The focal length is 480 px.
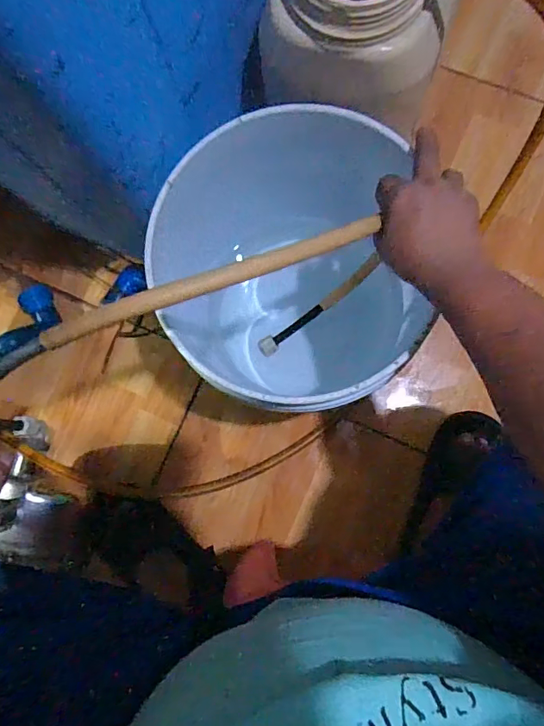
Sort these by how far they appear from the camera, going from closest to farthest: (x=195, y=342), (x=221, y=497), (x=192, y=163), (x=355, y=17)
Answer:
(x=355, y=17) → (x=192, y=163) → (x=195, y=342) → (x=221, y=497)

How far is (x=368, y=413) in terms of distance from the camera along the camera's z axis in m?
0.737

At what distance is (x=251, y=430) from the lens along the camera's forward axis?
0.753 m

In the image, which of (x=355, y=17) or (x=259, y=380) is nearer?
(x=355, y=17)

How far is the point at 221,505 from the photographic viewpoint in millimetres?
741

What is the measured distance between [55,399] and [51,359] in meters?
0.065

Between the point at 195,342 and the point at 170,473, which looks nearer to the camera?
the point at 195,342

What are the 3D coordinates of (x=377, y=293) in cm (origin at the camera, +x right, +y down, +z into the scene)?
(14.2, -9.3, 65.6)

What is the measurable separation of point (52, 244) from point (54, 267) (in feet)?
0.124

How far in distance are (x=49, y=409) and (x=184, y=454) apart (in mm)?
236

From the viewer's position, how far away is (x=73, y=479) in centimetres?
65.8

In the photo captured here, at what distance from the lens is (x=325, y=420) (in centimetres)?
74.0

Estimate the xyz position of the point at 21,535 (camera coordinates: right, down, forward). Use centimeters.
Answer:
(-31.6, 21.8, 60.1)

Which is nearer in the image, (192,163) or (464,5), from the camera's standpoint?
(192,163)

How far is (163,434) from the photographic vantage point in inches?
29.82

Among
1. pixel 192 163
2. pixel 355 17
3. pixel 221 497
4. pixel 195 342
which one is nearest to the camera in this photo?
pixel 355 17

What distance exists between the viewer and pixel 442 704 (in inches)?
9.31

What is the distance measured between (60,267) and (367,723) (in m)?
0.778

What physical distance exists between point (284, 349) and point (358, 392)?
0.940 feet

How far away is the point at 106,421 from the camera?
2.528ft

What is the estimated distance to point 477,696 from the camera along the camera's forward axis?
0.237 meters

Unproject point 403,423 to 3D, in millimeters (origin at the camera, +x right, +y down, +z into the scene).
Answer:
(199, 93, 724)

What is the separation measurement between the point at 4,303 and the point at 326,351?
1.809ft
